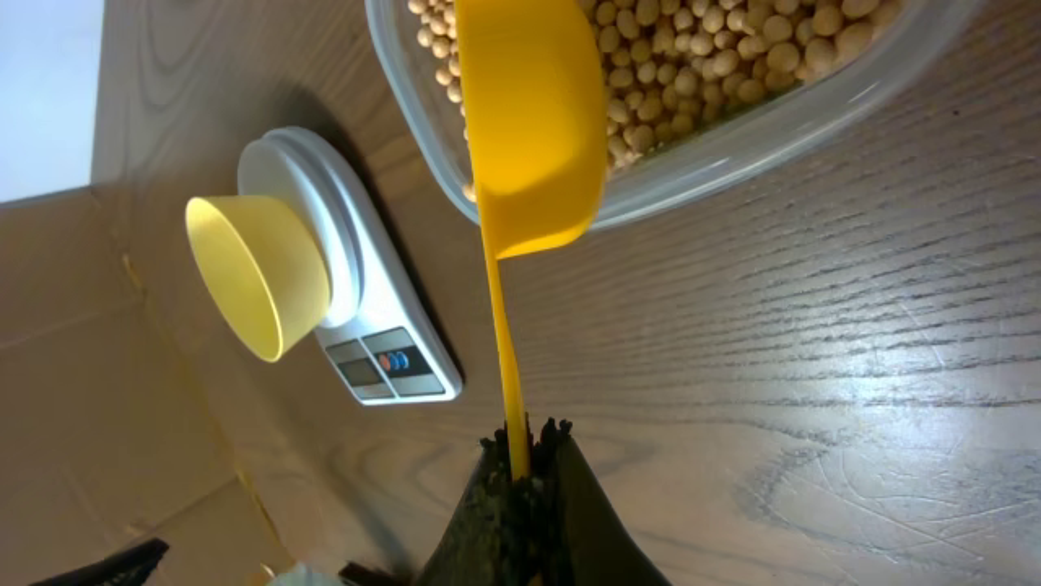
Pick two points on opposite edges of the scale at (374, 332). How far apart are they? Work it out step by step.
Actual span ≈ 21.1 cm
Opposite edges: (271, 133), (414, 401)
Apparent span = sqrt((414 - 271)^2 + (401 - 133)^2) = 304 px
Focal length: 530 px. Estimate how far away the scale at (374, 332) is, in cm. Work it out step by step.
Depth = focal length * actual span / apparent span = 530 * 21.1 / 304 = 36.8 cm
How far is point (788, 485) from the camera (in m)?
0.230
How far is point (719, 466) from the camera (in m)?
0.250
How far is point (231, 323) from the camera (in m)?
0.394
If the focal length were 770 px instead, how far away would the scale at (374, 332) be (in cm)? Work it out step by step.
Depth = focal length * actual span / apparent span = 770 * 21.1 / 304 = 53.4 cm
